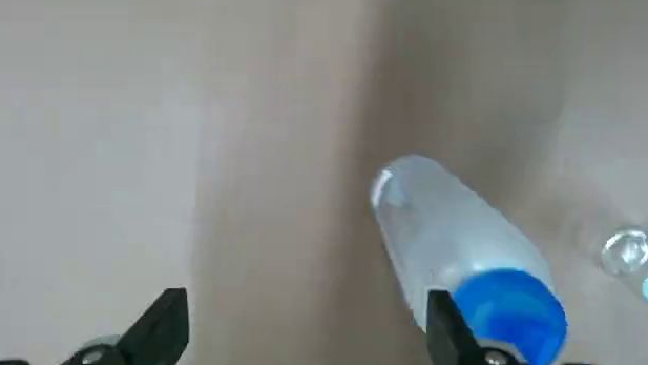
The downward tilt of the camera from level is 74°.
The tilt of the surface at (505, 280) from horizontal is 66°.
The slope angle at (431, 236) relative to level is 88°.
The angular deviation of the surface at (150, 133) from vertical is 90°.
